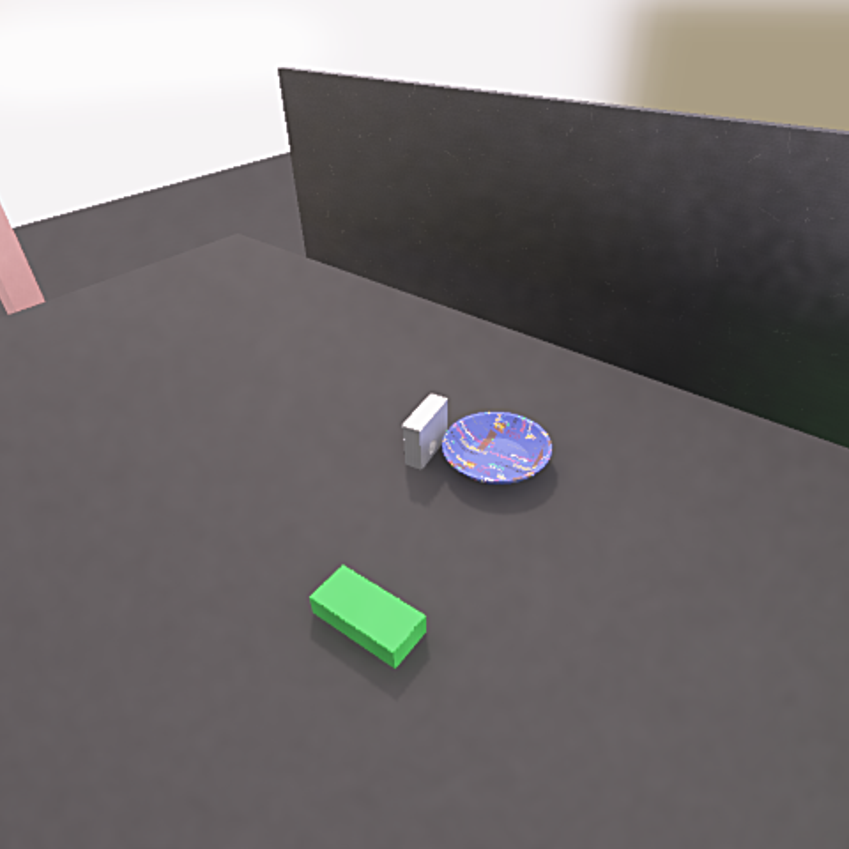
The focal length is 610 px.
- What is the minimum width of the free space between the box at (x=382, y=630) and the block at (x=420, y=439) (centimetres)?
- About 17.9 centimetres.
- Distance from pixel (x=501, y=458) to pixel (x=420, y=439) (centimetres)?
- About 10.8 centimetres.
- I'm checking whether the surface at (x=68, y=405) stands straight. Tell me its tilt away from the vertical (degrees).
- About 90 deg.
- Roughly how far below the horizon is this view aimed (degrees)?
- About 38 deg.
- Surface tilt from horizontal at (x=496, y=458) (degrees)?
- About 0 deg.
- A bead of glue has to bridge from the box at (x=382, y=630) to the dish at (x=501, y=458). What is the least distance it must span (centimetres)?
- About 17.5 centimetres.
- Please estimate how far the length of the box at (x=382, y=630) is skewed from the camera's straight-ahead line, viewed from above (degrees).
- About 52 deg.
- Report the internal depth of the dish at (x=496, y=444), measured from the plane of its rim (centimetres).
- About 2.3 centimetres.
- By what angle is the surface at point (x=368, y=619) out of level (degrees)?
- About 0 deg.
